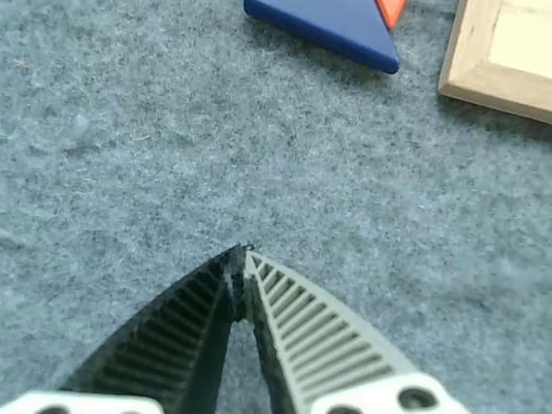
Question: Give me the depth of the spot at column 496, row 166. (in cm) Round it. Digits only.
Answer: 13

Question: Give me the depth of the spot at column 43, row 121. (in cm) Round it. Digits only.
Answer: 13

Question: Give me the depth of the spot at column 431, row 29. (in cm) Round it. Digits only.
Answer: 14

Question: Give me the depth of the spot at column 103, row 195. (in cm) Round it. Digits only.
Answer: 13

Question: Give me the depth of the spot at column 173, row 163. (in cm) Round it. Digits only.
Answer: 13

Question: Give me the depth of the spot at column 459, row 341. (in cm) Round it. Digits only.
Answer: 13

